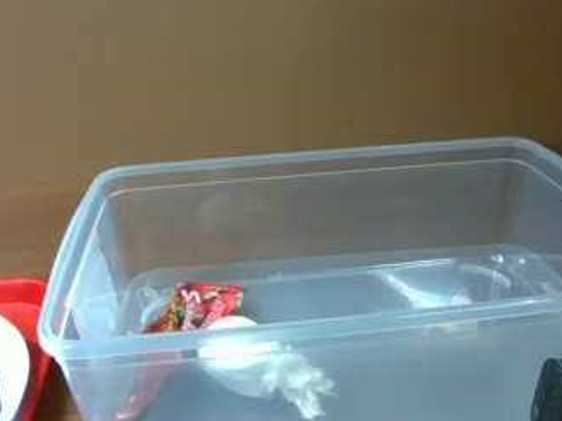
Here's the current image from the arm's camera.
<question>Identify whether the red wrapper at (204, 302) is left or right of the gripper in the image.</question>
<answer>Left.</answer>
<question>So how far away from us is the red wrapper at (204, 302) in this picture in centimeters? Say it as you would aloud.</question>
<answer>Thirty-nine centimetres.</answer>
